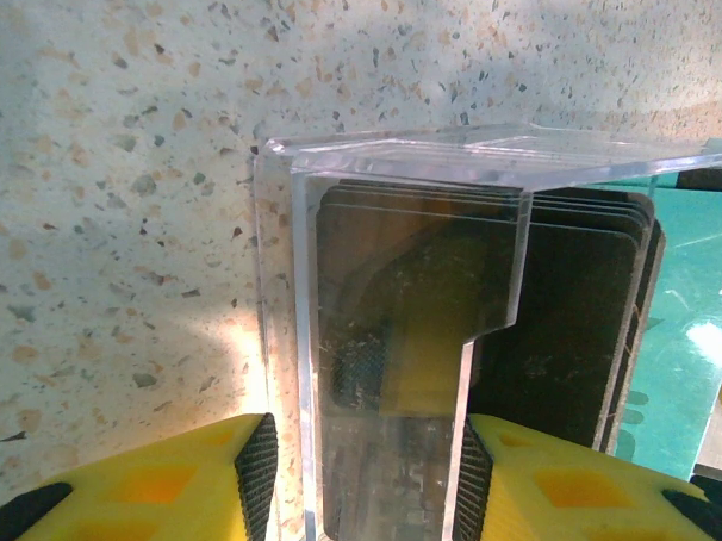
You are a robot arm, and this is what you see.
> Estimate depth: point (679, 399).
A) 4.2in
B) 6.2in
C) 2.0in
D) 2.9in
A
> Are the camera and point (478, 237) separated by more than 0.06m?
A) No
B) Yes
B
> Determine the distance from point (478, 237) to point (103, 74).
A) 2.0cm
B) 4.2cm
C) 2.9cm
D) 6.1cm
D
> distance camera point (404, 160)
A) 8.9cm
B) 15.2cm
A
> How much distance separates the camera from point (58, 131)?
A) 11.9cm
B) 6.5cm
B
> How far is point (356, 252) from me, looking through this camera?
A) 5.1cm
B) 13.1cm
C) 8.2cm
C
